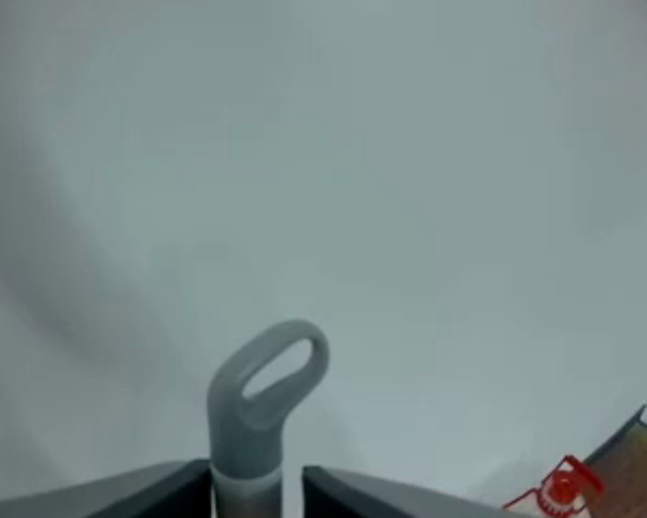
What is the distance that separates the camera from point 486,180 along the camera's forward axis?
0.39 m

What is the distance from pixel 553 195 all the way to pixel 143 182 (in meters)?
0.53

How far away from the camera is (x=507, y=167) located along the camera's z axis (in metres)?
0.40

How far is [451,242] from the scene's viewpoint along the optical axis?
0.39 metres

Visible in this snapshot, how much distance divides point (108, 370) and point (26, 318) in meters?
0.09

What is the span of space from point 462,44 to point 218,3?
0.856ft

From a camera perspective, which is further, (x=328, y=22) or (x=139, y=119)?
(x=328, y=22)

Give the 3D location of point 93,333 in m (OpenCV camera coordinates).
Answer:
(-0.207, 0.065, 0.245)

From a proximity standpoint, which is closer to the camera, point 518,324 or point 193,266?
point 193,266

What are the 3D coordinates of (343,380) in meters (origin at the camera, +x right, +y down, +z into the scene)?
(0.027, 0.142, 0.369)

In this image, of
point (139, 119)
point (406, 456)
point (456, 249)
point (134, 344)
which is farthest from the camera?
point (406, 456)

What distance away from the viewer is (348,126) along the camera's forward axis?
0.30 metres

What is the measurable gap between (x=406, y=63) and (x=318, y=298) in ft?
0.83

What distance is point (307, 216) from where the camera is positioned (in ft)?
1.00

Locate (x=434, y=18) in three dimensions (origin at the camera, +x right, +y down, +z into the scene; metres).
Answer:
(0.126, -0.257, 0.313)

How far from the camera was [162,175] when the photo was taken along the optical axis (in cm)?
24.7

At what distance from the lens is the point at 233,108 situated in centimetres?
25.8

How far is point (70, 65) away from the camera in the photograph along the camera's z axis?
19.6 centimetres

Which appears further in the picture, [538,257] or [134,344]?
[538,257]

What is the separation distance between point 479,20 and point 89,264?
0.49 metres

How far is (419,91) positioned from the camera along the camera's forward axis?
32.4 cm

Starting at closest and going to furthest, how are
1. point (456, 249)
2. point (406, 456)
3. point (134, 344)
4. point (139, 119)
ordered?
point (139, 119) → point (134, 344) → point (456, 249) → point (406, 456)

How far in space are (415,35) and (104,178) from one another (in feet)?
1.07
